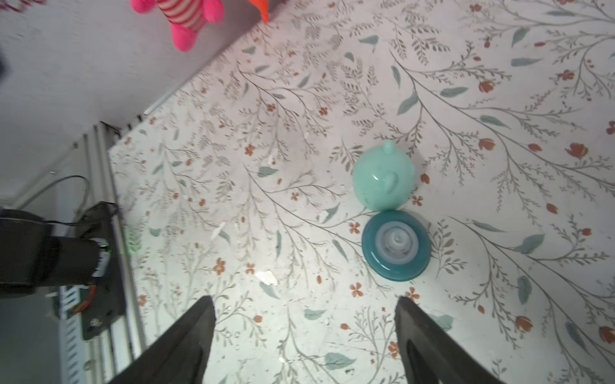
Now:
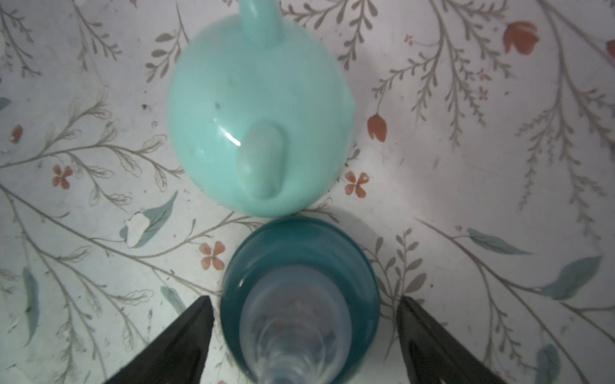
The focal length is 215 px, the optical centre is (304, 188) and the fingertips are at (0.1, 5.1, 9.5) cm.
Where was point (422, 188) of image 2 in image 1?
[448, 202]
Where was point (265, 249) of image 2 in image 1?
[381, 218]
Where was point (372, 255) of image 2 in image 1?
[426, 230]
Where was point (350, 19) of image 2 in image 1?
[410, 139]
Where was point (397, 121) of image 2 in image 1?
[433, 176]
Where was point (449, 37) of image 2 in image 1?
[454, 144]
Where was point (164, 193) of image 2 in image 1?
[334, 203]
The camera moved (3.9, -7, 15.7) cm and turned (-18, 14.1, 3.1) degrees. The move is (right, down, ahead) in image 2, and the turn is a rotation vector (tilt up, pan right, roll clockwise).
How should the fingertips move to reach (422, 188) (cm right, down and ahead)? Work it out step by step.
Same point in image 1: (448, 202)
Lens distortion: small
With the camera's turn undone = (448, 202) rotated by (18, -14.1, -3.1) degrees = (383, 130)
Shift in y = 130 - 188 = -58 px
Pixels from centre = 130 - 188 = -58 px
Depth = (focal length × move down - pixels from centre × move ahead) / shift = (215 × (-7) - (-58) × 15.7) / (-58) = (-1505 - (-910.6)) / (-58) = -594.4 / (-58) = 10.2 cm
Right of the camera = (x - centre x) × depth / focal length = (422 - 304) × 10.2 / 215 = 5.6 cm
Down from the camera = (y - centre y) × depth / focal length = (188 - 188) × 10.2 / 215 = 0.0 cm
Offset = (right, down, depth) - fingertips = (5.6, 0.0, 10.2) - (0.1, 5.1, 9.5) = (5.5, -5.1, 0.7) cm
Would closing now pinch that exact spot? no
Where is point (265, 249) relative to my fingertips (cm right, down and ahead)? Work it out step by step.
Same point in image 1: (381, 218)
Lens distortion: small
With the camera's turn undone = (381, 218) rotated by (18, -14.1, -3.1) degrees = (325, 147)
Shift in y = 147 - 249 = -102 px
Pixels from centre = 147 - 188 = -41 px
Depth = (focal length × move down - pixels from centre × move ahead) / shift = (215 × (-7) - (-41) × 15.7) / (-102) = (-1505 - (-643.7)) / (-102) = -861.3 / (-102) = 8.4 cm
Right of the camera ≈ -1.6 cm
Down from the camera ≈ 2.2 cm
Offset = (right, down, depth) - fingertips = (-1.6, 2.2, 8.4) - (0.1, 5.1, 9.5) = (-1.7, -2.9, -1.1) cm
Would closing now pinch that exact spot? no
